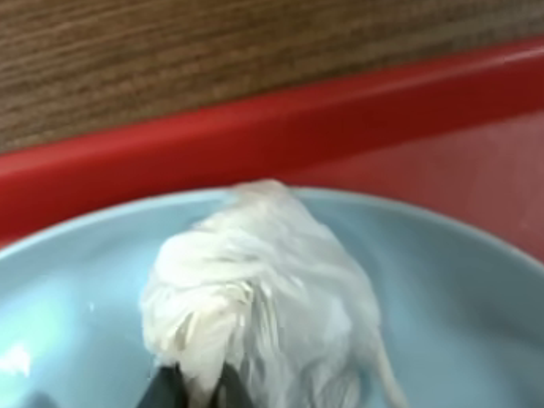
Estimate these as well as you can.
Locate the plate with one point. Answer: (517, 336)
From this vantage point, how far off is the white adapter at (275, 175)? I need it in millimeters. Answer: The camera can't see the white adapter from here.
From this vantage point, how far off is the crumpled white paper at (264, 294)? I need it in millimeters. Answer: I'd say 92 mm.
Based on this photo, what's the distance between the surface at (415, 16) and the surface at (388, 226)? I need it in millimeters. Answer: Looks like 47 mm.
